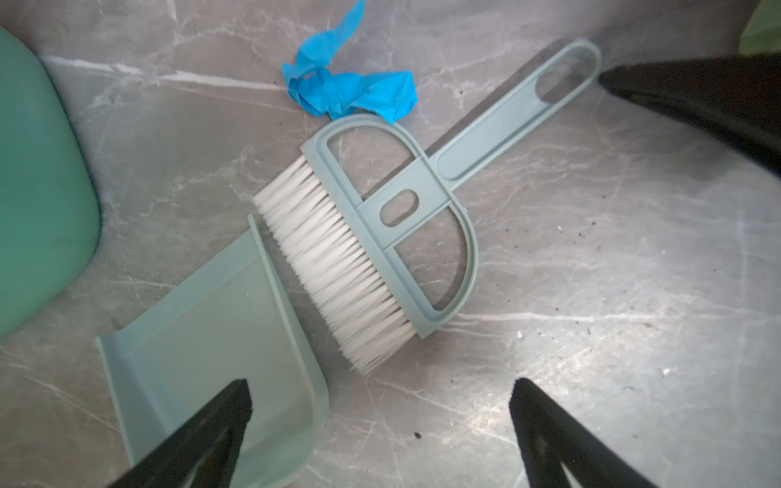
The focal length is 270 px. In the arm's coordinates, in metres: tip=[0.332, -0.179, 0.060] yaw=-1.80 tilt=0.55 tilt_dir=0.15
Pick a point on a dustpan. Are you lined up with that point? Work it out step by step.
Dustpan: at (221, 331)
Where the gripper would land: (398, 349)
Gap right in the picture: about -0.105 m
Gap up in the picture: about 0.003 m
Picture right, in the arm's axes = (cos(yaw), sin(yaw)) = (cos(-1.80), sin(-1.80)) = (-0.227, -0.974)
Picture up, in the arm's axes = (-sin(yaw), cos(yaw)) = (0.974, -0.227)
Move = gap right * picture right + gap up * picture up = -0.105 * (-0.227, -0.974) + 0.003 * (0.974, -0.227) = (0.027, 0.102) m
New position = tip + move = (0.332, -0.179) + (0.027, 0.102) = (0.359, -0.077) m
Length of the move = sqrt(0.027^2 + 0.102^2) = 0.106 m
Lined up (within 0.02 m)? 0.106 >= 0.02, so no
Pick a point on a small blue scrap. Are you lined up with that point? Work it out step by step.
Small blue scrap: at (329, 94)
Where the gripper would land: (398, 349)
Gap right in the picture: about -0.032 m
Gap up in the picture: about 0.121 m
Picture right, in the arm's axes = (cos(yaw), sin(yaw)) = (cos(-1.80), sin(-1.80)) = (-0.227, -0.974)
Picture up, in the arm's axes = (-sin(yaw), cos(yaw)) = (0.974, -0.227)
Move = gap right * picture right + gap up * picture up = -0.032 * (-0.227, -0.974) + 0.121 * (0.974, -0.227) = (0.125, 0.004) m
New position = tip + move = (0.332, -0.179) + (0.125, 0.004) = (0.457, -0.175) m
Length of the move = sqrt(0.125^2 + 0.004^2) = 0.125 m
Lined up (within 0.02 m)? 0.125 >= 0.02, so no
